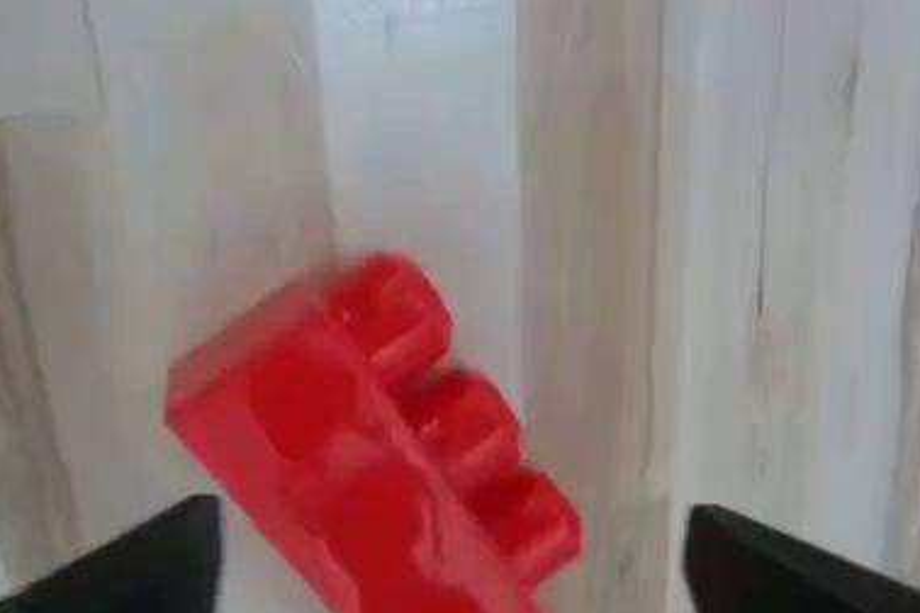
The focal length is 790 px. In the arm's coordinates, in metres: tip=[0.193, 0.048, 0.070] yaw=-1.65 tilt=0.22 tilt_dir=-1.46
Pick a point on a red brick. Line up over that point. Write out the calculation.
Red brick: at (371, 465)
Where the gripper would land: (384, 414)
Offset right in the image ≈ -0.003 m
Offset up in the image ≈ -0.010 m
Image right, in the arm's axes = (cos(yaw), sin(yaw)) = (cos(-1.65), sin(-1.65)) = (-0.079, -0.997)
Image up, in the arm's axes = (-sin(yaw), cos(yaw)) = (0.997, -0.079)
Move = offset right * image right + offset up * image up = -0.003 * (-0.079, -0.997) + (-0.010) * (0.997, -0.079) = (-0.010, 0.004) m
New position = tip + move = (0.193, 0.048) + (-0.010, 0.004) = (0.183, 0.052) m
Distance to move = sqrt((-0.010)^2 + 0.004^2) = 0.011 m
Lined up before the move (within 0.02 m)? 0.011 < 0.02, so yes
